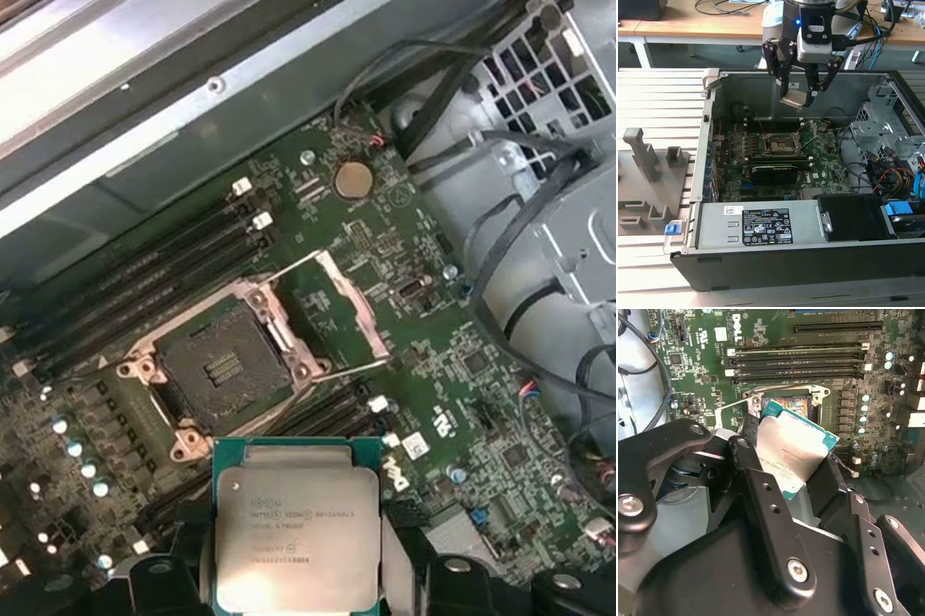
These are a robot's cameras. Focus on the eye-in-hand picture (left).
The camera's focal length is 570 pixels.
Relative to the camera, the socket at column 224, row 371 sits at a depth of 31.2 centimeters.
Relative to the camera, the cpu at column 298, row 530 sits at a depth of 14.5 centimeters.
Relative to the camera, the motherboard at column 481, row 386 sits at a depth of 33.1 centimeters.
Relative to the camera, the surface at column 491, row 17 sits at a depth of 30.9 centimeters.
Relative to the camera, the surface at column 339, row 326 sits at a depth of 32.0 centimeters.
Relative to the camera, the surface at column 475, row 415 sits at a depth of 33.0 centimeters.
